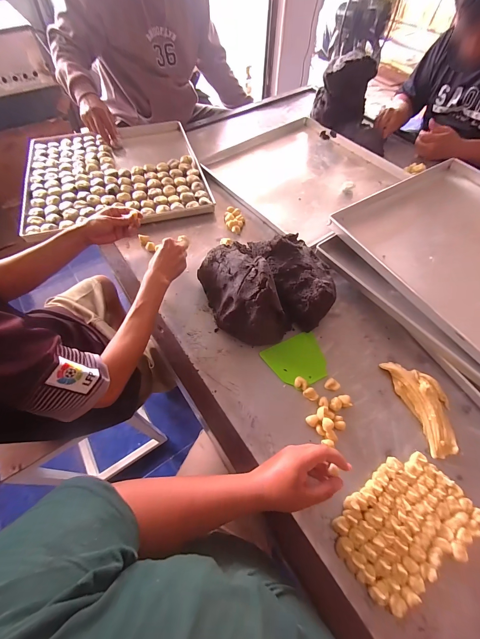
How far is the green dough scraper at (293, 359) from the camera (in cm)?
55.9
